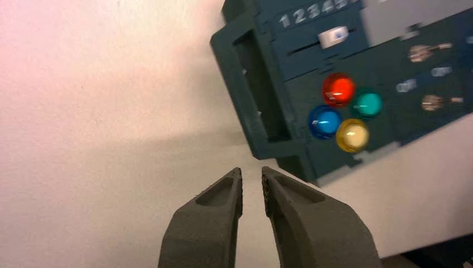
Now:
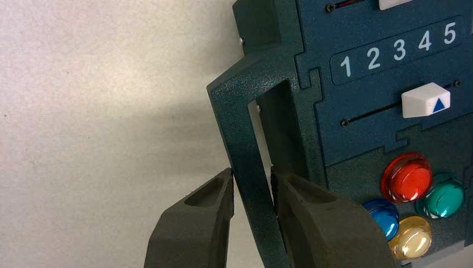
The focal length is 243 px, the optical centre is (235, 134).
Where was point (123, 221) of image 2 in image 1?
[155, 165]
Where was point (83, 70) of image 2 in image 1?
[130, 56]
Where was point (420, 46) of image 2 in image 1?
[325, 9]
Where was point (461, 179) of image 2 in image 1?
[378, 92]
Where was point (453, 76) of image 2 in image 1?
[350, 25]
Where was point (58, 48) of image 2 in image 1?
[116, 43]
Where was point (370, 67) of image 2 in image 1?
[298, 21]
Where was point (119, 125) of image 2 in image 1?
[152, 92]
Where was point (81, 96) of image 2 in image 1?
[128, 73]
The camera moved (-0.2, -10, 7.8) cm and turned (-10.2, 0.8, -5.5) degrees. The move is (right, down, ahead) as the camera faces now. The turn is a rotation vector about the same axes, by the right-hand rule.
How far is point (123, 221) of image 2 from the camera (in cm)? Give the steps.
Match in image 1: (155, 165)
Lens distortion: small
Corrected for the turn = (155, 165) rotated by (10.2, -0.8, 5.5) degrees = (151, 114)
Disparity in y = 114 - 221 = -107 px
Pixels from centre = 114 - 134 = -20 px
Depth = (focal length · move down - pixels from centre · move ahead) / disparity = (243 · (-10) - (-20) · 7.8) / (-107) = (-2430 - (-156)) / (-107) = -2274 / (-107) = 21.3 cm
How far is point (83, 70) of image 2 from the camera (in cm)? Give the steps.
Match in image 1: (130, 56)
Lens distortion: small
Corrected for the turn = (130, 56) rotated by (10.2, -0.8, 5.5) degrees = (128, -7)
Disparity in y = -7 - 70 = -77 px
Pixels from centre = -7 - 134 = -141 px
Depth = (focal length · move down - pixels from centre · move ahead) / disparity = (243 · (-10) - (-141) · 7.8) / (-77) = (-2430 - (-1099.8)) / (-77) = -1330.2 / (-77) = 17.3 cm
